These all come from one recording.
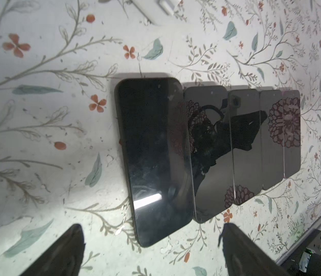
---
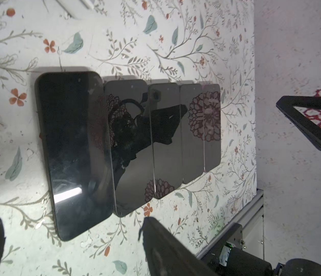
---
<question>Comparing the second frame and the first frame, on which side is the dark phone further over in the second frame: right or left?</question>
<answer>Left</answer>
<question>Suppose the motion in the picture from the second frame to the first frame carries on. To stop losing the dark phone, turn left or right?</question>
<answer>Right</answer>
